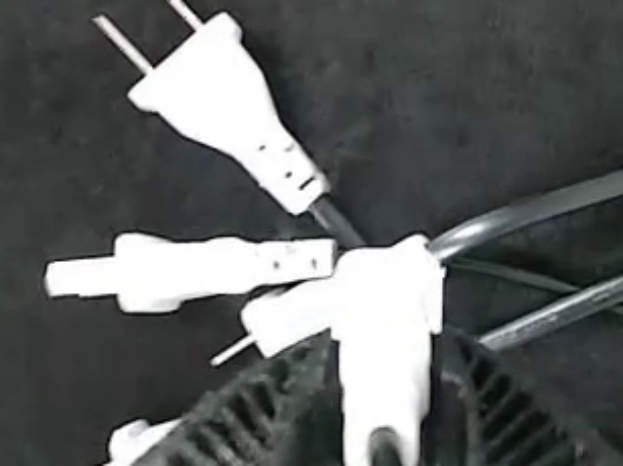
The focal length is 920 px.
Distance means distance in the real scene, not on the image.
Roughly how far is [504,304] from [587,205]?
26mm

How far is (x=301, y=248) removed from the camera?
17.6cm

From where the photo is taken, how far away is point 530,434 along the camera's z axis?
0.107 meters

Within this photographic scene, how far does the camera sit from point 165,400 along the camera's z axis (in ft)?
0.652

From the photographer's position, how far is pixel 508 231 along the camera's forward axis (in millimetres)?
167

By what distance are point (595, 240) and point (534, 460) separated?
0.253 ft

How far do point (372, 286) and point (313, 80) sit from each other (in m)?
0.066

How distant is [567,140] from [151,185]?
0.277 feet

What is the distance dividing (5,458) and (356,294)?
0.116m

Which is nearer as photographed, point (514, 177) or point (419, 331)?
point (419, 331)

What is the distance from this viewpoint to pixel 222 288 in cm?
17.9

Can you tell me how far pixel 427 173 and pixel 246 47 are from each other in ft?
0.143

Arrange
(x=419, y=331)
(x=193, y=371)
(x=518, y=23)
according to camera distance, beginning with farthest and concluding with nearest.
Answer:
(x=193, y=371) → (x=518, y=23) → (x=419, y=331)

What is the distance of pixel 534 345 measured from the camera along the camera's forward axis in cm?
17.5

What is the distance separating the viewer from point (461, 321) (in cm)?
17.8

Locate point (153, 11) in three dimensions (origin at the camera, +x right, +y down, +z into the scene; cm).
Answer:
(-3.1, -4.4, 18.9)

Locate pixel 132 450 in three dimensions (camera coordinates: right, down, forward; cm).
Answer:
(-3.6, 4.4, 19.3)

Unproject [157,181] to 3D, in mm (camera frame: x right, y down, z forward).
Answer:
(-31, -11, 193)

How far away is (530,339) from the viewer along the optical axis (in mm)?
169

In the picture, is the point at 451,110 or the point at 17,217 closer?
the point at 451,110

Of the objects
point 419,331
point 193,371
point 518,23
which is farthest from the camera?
point 193,371

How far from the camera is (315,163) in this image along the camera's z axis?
184 mm
